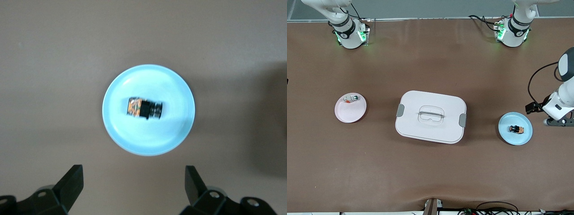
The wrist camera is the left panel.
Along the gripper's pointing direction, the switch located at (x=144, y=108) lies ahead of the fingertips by 7 in.
